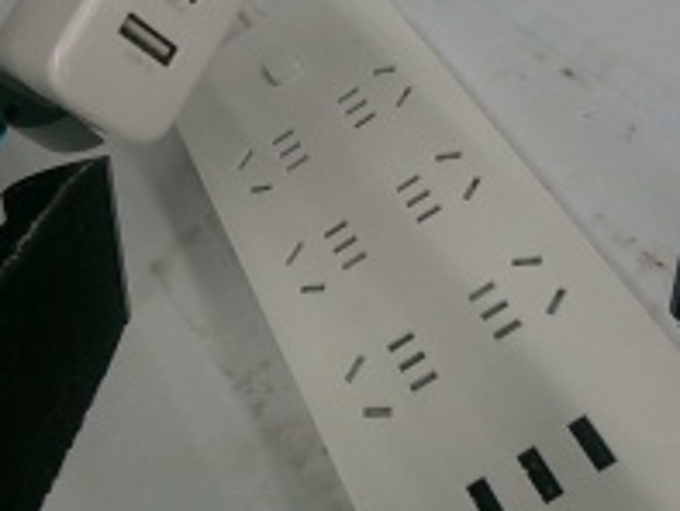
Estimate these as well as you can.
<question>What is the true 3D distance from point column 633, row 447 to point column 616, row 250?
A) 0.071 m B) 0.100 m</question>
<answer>A) 0.071 m</answer>
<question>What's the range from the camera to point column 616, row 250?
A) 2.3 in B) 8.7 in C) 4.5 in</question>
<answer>B) 8.7 in</answer>
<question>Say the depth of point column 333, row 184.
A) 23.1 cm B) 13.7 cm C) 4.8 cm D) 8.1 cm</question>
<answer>A) 23.1 cm</answer>
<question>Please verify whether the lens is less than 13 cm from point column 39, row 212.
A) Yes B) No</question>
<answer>A) Yes</answer>
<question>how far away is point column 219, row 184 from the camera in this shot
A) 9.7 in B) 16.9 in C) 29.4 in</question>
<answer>A) 9.7 in</answer>
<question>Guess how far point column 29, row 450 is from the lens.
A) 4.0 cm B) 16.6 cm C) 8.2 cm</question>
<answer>C) 8.2 cm</answer>
